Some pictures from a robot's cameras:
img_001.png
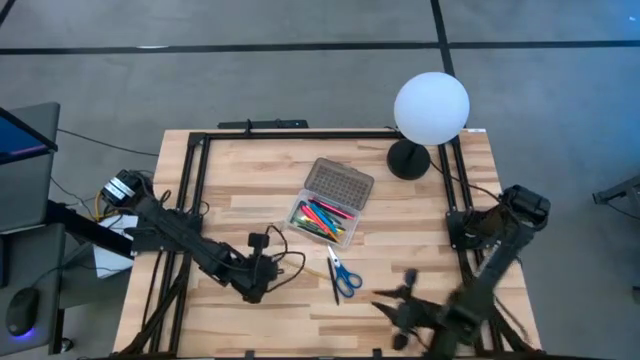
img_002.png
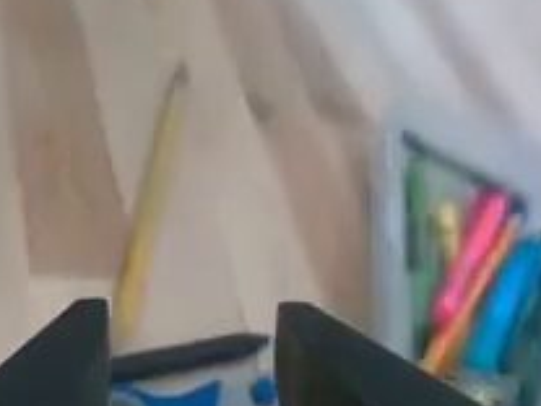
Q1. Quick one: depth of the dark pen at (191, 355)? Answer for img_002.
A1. 0.326 m

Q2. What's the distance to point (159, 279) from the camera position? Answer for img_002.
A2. 0.350 m

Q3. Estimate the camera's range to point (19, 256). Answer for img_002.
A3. 0.323 m

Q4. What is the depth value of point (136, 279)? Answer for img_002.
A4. 0.344 m

